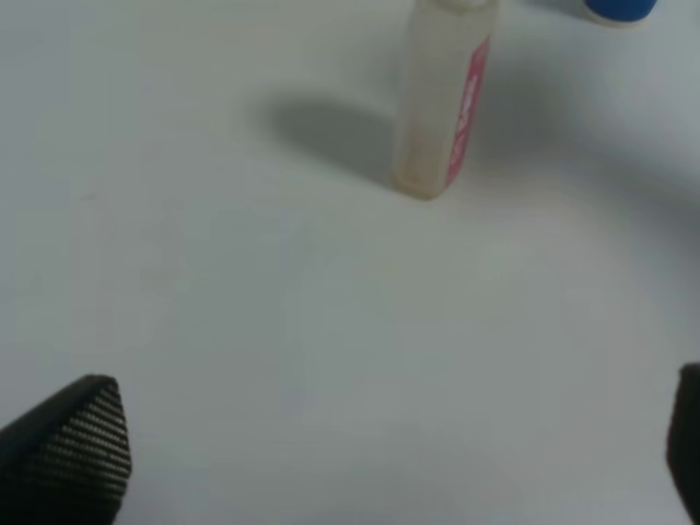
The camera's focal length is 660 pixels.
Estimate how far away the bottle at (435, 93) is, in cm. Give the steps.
Physical size ≈ 4.0 cm
Edge pixels: (401, 85), (476, 103)
Size in pixels = sqrt((476 - 401)^2 + (103 - 85)^2) = 77 px
Depth = focal length * physical size / size in pixels = 660 * 4.0 / 77 = 34.3 cm
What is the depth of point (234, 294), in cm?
32.2
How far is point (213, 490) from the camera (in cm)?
26.0
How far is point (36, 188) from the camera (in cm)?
36.5
